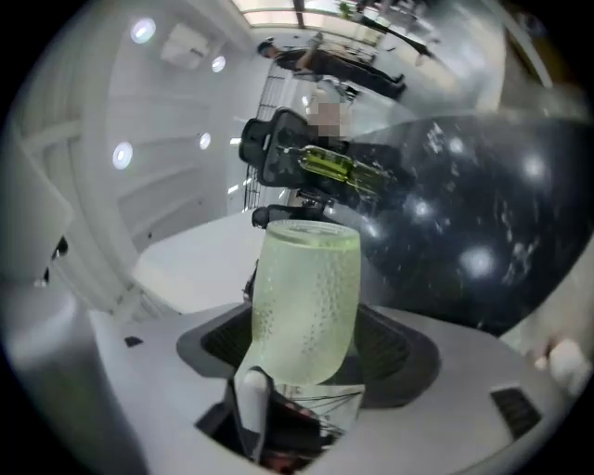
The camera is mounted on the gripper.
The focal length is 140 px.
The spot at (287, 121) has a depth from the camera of 28 in.
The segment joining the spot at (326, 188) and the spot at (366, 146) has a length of 30 in.
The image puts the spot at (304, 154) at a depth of 12 in.
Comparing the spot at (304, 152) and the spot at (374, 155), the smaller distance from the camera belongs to the spot at (374, 155).
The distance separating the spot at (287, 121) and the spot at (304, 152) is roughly 25 in.
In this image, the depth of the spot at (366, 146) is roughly 9 in.
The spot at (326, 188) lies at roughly 38 in from the camera.
